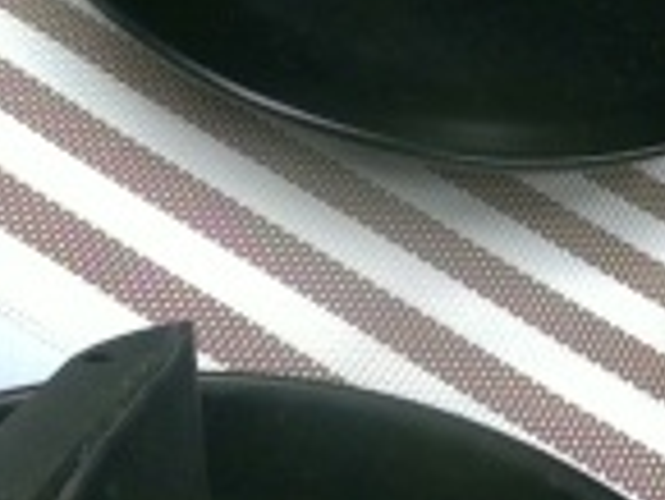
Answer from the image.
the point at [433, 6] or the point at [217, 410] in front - the point at [217, 410]
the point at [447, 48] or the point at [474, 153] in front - the point at [474, 153]
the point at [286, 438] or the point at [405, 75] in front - the point at [286, 438]
